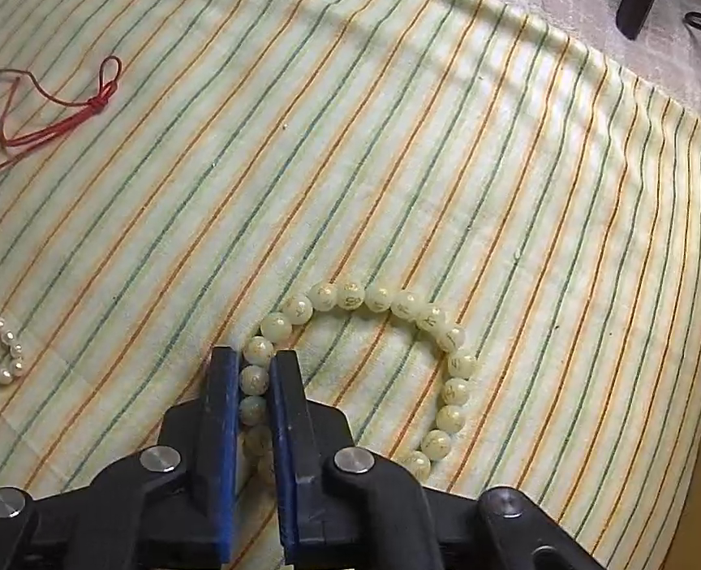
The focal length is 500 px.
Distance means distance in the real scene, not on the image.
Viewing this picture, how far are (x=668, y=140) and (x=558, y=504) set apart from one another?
147 mm

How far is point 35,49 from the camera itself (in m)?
0.137

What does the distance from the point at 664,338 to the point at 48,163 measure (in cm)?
20.9

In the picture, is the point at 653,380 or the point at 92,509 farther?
the point at 653,380

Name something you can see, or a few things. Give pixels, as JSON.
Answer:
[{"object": "bead bracelet", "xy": [435, 317]}]

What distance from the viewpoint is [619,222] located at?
6.14 inches

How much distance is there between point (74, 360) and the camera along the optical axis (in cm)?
11.6

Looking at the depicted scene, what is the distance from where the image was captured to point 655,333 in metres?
0.147

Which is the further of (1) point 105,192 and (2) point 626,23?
(2) point 626,23

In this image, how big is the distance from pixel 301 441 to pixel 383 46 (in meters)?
0.132

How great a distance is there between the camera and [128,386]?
4.60 inches

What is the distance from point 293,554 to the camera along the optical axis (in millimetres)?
70

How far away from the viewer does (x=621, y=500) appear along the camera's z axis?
130 millimetres

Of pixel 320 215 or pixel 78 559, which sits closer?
pixel 78 559

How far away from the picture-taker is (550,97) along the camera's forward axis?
0.164 meters

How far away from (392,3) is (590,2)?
0.373 ft

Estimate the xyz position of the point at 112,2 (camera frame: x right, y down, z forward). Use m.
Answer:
(-0.084, -0.104, 0.147)

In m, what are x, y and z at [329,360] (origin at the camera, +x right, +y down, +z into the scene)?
(-0.005, 0.019, 0.128)
